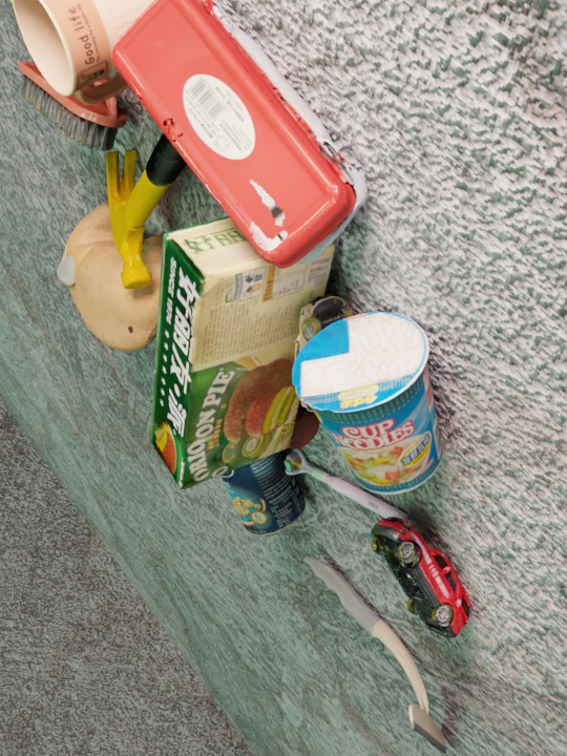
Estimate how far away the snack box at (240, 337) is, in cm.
76.9
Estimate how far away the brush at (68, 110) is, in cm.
90.5
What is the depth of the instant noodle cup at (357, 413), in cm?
69.7
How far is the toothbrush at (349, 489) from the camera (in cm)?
93.3
